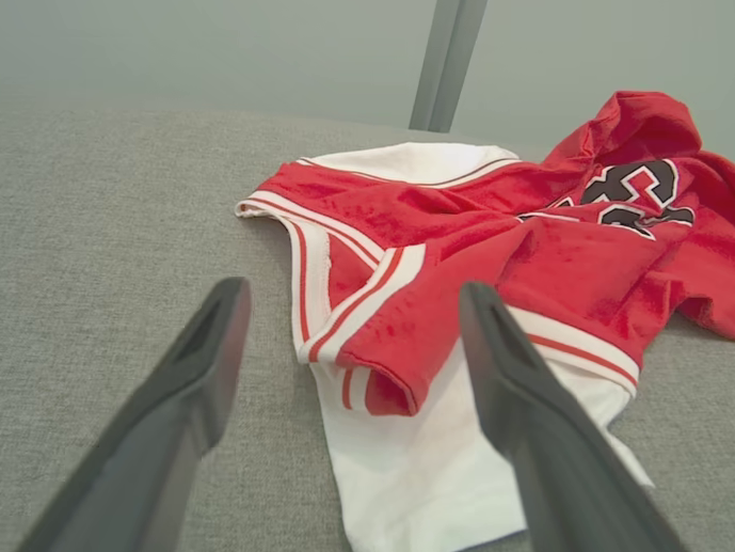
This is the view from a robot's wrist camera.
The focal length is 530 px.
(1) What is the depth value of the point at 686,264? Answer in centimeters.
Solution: around 33.8cm
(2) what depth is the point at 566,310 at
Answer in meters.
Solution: around 0.243m
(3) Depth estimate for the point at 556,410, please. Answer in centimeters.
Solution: around 7.7cm
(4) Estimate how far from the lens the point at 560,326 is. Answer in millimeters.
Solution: around 233mm
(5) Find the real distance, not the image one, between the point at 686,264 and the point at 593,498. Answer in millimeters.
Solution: around 324mm
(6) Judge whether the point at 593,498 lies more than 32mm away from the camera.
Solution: yes
